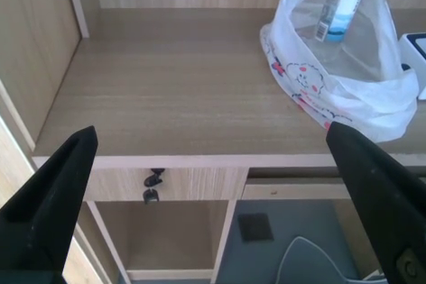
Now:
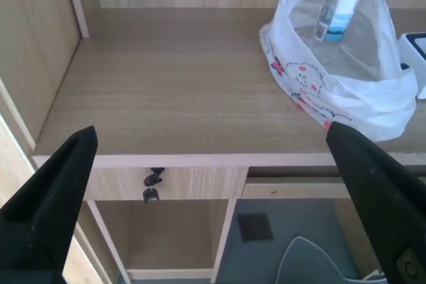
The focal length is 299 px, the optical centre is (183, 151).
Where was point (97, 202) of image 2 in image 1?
[97, 203]
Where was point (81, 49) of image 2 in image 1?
[81, 49]
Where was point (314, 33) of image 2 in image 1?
[315, 34]
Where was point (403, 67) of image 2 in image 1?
[404, 67]
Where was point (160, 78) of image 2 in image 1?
[160, 79]
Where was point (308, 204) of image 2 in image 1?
[308, 204]
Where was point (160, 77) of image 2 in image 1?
[160, 78]
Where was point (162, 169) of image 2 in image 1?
[163, 170]
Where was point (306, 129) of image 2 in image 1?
[306, 130]
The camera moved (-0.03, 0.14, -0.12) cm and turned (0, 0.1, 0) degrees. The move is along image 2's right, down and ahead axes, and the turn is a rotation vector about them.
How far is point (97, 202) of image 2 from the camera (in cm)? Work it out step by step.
In image 1: (97, 203)
Lens distortion: small
With the camera's turn undone = (97, 203) rotated by (0, -0.1, 0) degrees = (96, 203)
Shift in x = 96 - 97 = -1 px, too small to triangulate
Depth by eye ~ 59.8 cm
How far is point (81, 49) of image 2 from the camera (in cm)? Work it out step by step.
In image 1: (81, 49)
Lens distortion: small
With the camera's turn undone = (81, 49) rotated by (0, -0.1, 0) degrees = (80, 49)
Shift in x = 80 - 81 = -1 px, too small to triangulate
Depth by eye ~ 59.8 cm
